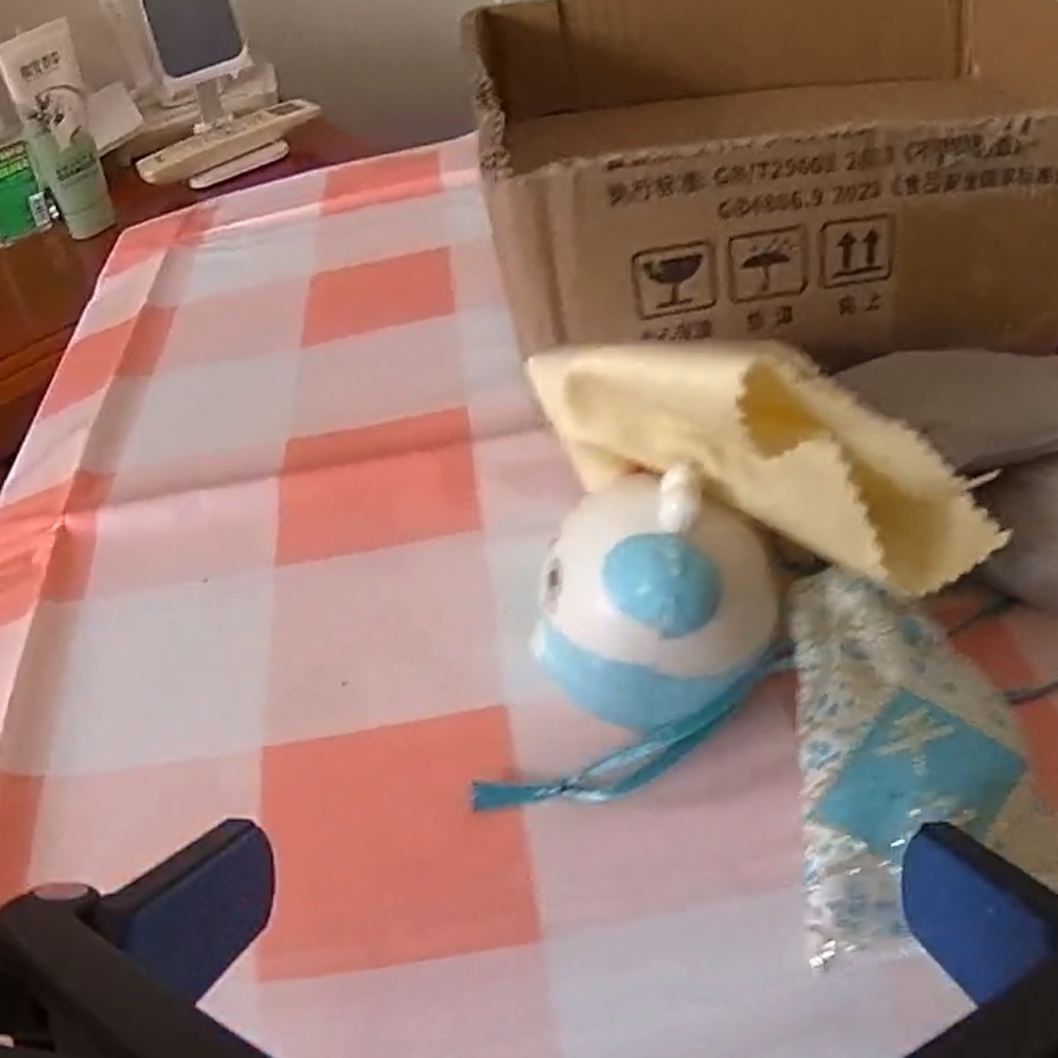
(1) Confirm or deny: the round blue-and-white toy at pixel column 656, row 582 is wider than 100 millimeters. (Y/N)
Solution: N
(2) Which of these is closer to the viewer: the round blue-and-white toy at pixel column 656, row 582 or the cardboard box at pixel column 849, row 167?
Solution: round blue-and-white toy
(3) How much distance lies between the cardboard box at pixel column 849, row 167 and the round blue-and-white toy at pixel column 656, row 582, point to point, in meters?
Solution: 0.127
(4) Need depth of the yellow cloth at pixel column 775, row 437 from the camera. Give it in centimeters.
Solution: 15.3
